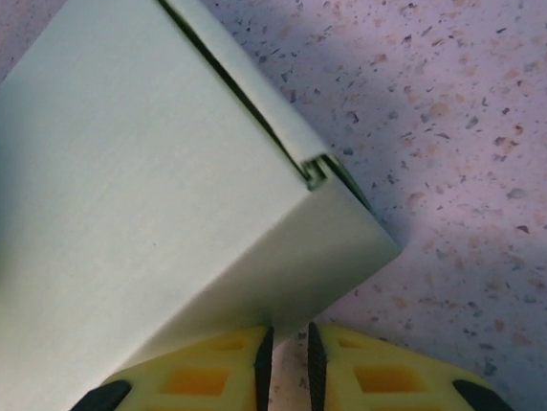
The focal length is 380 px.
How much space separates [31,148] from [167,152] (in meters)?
0.05

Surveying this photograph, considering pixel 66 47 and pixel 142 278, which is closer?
pixel 142 278

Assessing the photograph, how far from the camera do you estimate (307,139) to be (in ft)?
0.21

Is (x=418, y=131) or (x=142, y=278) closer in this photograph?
(x=142, y=278)

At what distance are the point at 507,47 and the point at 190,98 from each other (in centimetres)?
8.0

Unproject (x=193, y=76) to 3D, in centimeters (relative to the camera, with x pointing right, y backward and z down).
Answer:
(-1.6, -7.7, -2.7)

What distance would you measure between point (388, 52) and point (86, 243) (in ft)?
0.31

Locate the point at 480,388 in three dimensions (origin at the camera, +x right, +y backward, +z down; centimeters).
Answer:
(3.4, -6.0, 3.0)

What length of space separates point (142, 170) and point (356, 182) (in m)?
0.05

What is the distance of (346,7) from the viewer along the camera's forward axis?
0.12 m

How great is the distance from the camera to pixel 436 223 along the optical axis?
0.294 ft

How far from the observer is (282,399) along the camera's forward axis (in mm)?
97

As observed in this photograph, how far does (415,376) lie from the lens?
0.217 ft

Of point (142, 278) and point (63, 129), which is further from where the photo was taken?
point (63, 129)

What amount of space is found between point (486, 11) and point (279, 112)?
72mm

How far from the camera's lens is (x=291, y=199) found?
0.06m

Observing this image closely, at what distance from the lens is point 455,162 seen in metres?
0.09

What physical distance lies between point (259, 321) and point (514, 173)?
6.8 cm

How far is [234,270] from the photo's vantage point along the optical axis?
6.7 centimetres

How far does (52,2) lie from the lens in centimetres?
20.9

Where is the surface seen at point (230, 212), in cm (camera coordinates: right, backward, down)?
(-0.8, -6.7, 0.1)
